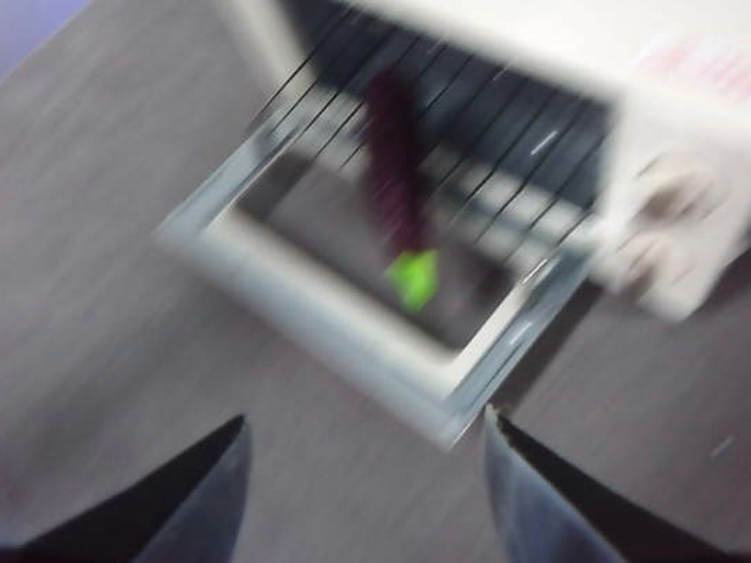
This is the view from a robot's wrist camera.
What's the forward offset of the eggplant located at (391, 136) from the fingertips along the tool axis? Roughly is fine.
12 in along the approach axis.
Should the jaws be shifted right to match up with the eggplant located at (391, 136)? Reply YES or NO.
YES
